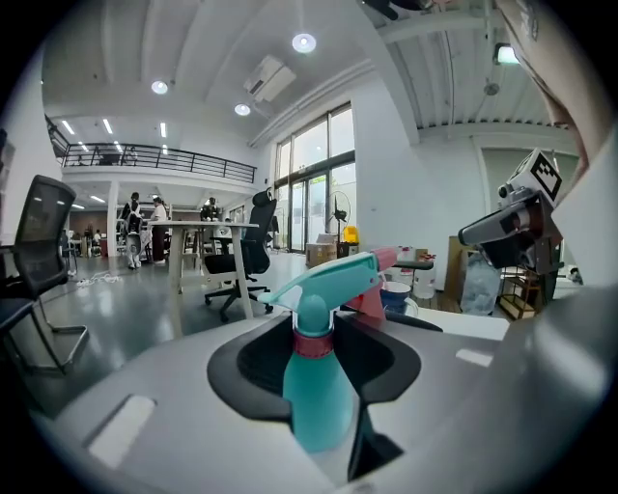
<question>Nearer to camera: the surface at x=426, y=128, or the surface at x=341, y=126? Tell me briefly.</question>
<answer>The surface at x=426, y=128, by the look of it.</answer>
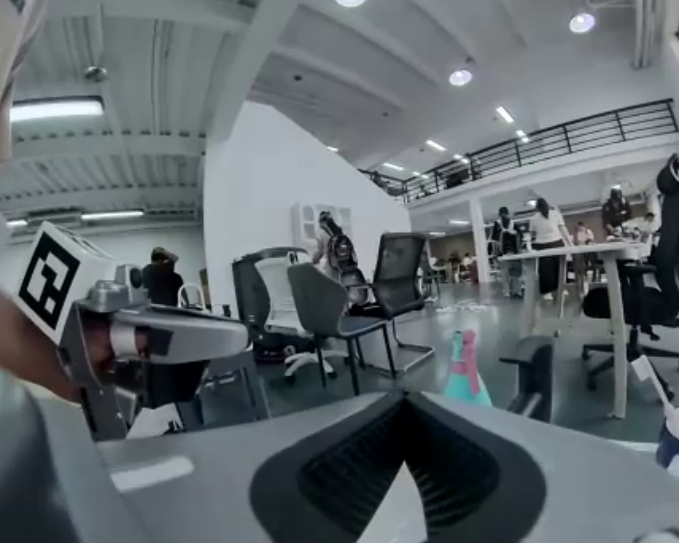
<question>Nearer to camera: the bottle at x=465, y=368, or the surface at x=474, y=169? Tell me briefly.</question>
<answer>The bottle at x=465, y=368, by the look of it.</answer>
